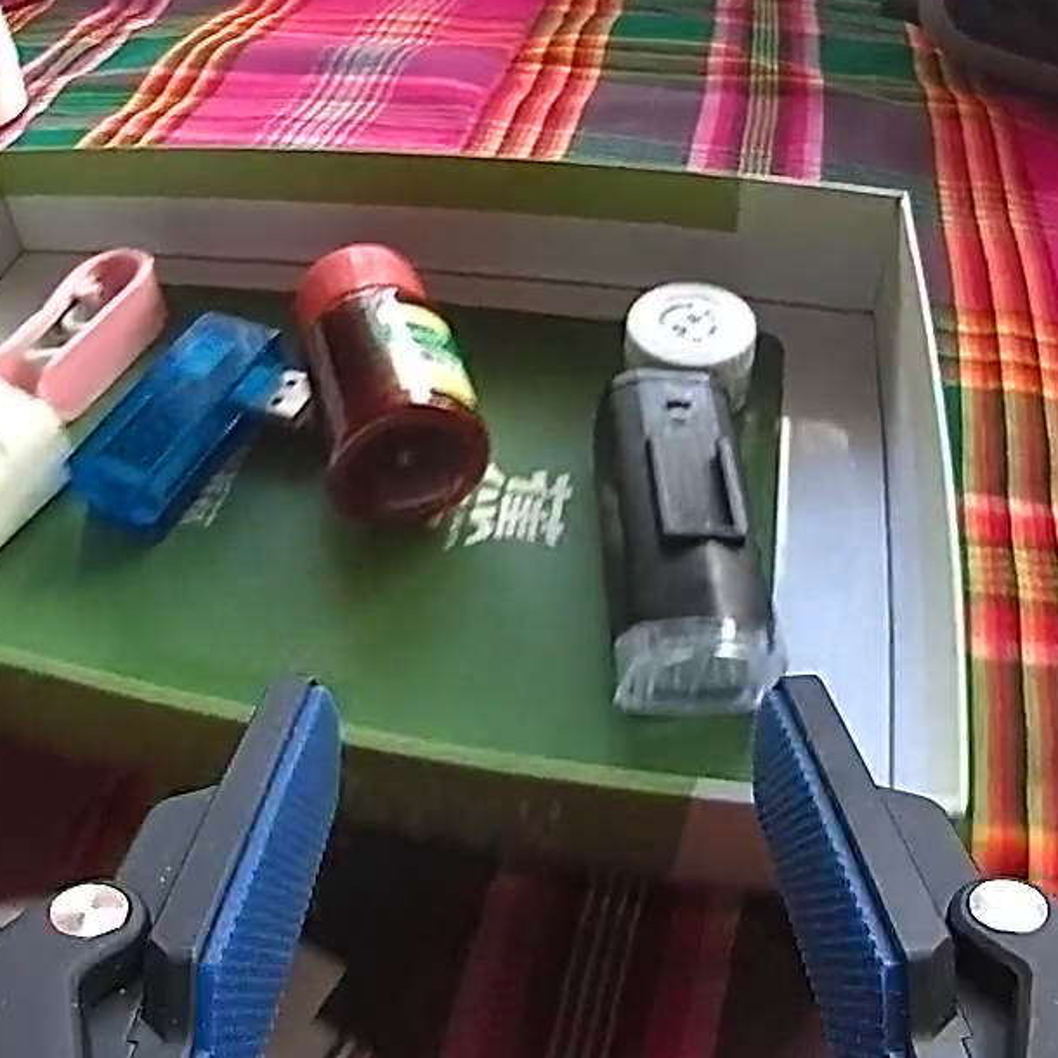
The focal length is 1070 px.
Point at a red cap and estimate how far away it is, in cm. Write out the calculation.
Pixel: (365, 267)
Edge pixels: (296, 294), (413, 267)
Size in pixels = √((413 − 296)² + (294 − 267)²) = 120 px
Actual size ≈ 2.5 cm
Distance = focal length × actual size / size in pixels = 1070 × 2.5 / 120 = 22.3 cm
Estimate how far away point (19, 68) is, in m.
0.380
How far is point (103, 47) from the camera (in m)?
0.385
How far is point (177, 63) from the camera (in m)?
0.355
